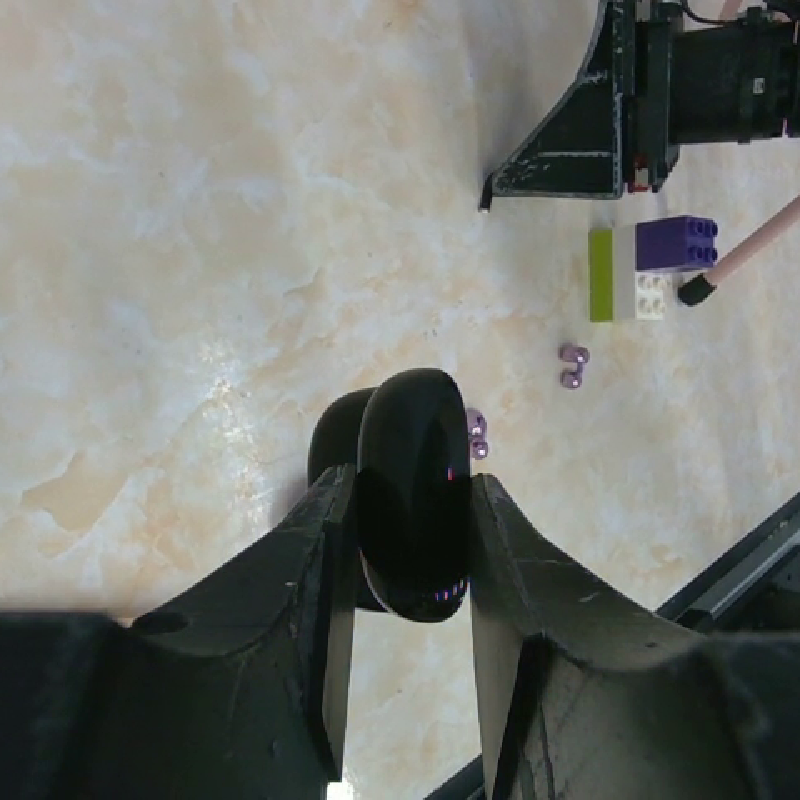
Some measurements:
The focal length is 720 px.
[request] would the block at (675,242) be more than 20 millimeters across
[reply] Yes.
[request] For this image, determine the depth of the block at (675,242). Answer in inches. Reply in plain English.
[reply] The block at (675,242) lies at roughly 18.0 inches from the camera.
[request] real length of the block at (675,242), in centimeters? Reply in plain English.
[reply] Taking its longest dimension, the block at (675,242) measures about 5.0 centimeters.
